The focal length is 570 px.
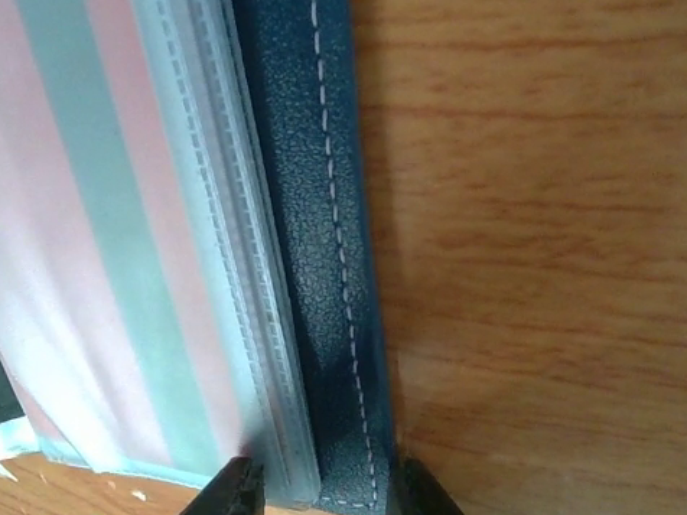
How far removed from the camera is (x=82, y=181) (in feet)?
0.263

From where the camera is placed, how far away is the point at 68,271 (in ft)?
0.289

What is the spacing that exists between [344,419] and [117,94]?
0.057 metres

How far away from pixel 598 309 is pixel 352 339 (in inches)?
1.29

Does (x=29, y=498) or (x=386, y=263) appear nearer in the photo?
(x=386, y=263)

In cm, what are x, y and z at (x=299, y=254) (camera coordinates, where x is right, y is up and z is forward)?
(-0.6, 0.0, 7.8)

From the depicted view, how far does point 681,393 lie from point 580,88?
0.134ft

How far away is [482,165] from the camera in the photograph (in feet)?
0.232

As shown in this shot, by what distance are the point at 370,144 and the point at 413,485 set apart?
47mm

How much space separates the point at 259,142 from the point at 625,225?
1.80 inches

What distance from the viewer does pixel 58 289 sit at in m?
0.091

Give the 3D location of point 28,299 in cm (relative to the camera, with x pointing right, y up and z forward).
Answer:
(-5.4, -0.7, 9.4)

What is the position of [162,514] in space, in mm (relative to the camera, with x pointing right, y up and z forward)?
(-40, -57, 120)

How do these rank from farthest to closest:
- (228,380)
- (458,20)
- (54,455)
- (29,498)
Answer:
(29,498) → (54,455) → (228,380) → (458,20)

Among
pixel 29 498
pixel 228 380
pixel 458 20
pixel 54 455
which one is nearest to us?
pixel 458 20

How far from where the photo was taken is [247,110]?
0.234ft

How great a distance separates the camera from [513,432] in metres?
0.083

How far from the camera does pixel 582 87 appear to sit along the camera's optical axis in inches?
2.52

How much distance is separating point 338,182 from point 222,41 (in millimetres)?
22

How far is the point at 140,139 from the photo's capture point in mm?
74

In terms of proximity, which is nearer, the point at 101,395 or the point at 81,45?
the point at 81,45

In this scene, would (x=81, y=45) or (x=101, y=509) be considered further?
(x=101, y=509)

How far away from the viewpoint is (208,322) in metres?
0.083
